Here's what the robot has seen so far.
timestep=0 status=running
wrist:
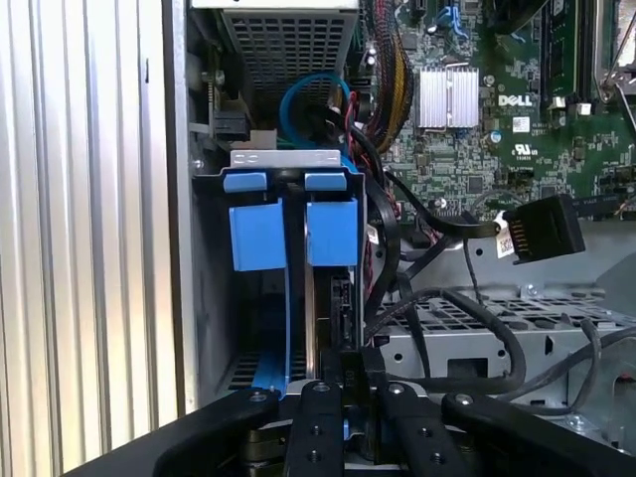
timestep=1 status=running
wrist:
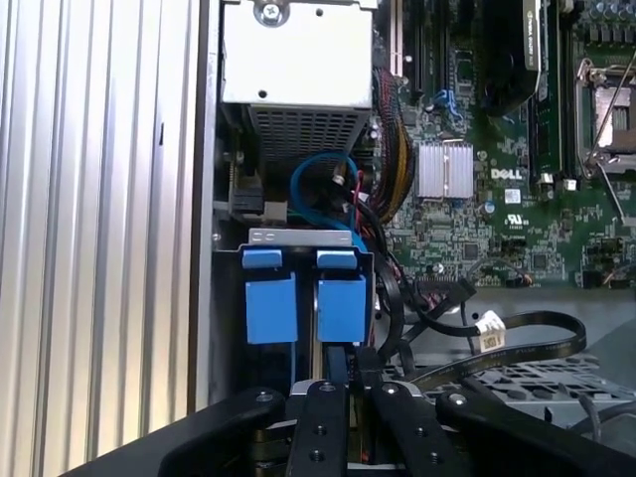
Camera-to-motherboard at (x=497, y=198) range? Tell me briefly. About 31.5 centimeters from the camera.
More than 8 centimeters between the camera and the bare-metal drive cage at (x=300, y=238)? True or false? True.
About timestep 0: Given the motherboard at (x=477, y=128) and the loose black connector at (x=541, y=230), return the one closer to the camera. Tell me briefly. Should be the loose black connector.
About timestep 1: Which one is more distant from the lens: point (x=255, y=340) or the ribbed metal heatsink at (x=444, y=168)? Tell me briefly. The ribbed metal heatsink at (x=444, y=168), by depth.
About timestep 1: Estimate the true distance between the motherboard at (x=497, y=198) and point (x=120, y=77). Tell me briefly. About 32.4 centimeters.
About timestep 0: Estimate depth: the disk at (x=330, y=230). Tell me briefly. 16.1 centimeters, roughly.
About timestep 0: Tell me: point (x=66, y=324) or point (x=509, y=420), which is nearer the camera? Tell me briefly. Point (x=509, y=420) is nearer.
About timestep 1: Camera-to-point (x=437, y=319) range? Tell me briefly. About 29.2 centimeters.
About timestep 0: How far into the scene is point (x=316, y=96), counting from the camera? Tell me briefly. The depth is 22.3 centimeters.
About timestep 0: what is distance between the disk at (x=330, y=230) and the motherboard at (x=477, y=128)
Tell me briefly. The distance is about 19.5 centimeters.
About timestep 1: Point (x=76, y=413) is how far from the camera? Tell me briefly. Roughly 30.4 centimeters.
